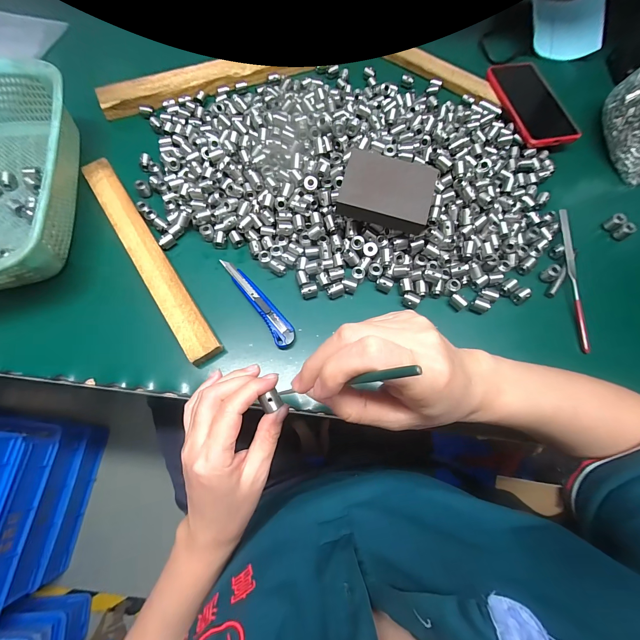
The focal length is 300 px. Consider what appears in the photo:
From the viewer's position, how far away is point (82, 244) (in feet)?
1.242

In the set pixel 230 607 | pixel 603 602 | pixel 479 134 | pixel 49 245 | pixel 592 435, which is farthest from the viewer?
pixel 479 134

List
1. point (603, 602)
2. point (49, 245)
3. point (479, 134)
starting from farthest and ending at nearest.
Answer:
point (479, 134)
point (49, 245)
point (603, 602)

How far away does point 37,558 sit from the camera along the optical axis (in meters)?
0.774

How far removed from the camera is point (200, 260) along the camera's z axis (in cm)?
37.7

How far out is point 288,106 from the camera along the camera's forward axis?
41.5cm

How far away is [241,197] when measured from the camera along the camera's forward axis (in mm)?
386

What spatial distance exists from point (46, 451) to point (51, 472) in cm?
6.7

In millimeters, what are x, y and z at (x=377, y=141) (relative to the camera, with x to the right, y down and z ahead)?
(74, -228, 387)

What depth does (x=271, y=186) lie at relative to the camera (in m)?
0.376

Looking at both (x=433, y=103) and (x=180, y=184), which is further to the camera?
(x=433, y=103)

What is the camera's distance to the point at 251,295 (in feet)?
1.166

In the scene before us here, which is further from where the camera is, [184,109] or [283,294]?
[184,109]

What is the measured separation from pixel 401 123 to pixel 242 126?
210mm

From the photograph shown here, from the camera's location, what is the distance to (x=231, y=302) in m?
0.357

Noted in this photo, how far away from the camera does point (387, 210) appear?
13.15 inches

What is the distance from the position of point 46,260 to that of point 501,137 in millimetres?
588

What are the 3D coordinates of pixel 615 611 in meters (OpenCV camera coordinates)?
(0.147, 0.145, 0.151)

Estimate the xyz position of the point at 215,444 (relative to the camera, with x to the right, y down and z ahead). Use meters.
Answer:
(-0.071, 0.085, 0.208)

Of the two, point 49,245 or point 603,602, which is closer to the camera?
point 603,602

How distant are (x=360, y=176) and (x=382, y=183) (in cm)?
2.5

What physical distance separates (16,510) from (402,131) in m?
1.102

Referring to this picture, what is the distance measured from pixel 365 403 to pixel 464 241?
27.8 cm
